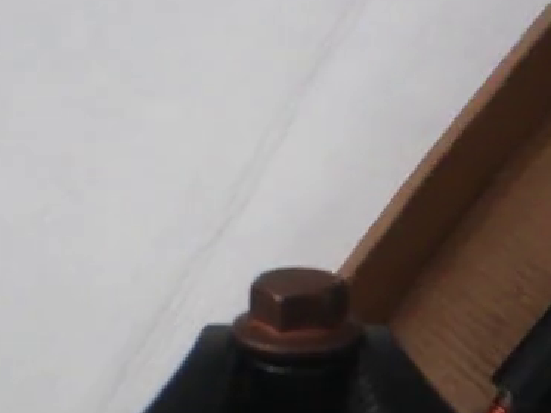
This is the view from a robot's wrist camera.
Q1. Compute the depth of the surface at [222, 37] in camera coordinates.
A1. 33.0 cm.

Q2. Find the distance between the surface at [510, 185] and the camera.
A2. 24.9 cm.

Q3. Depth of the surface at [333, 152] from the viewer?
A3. 28.7 cm.

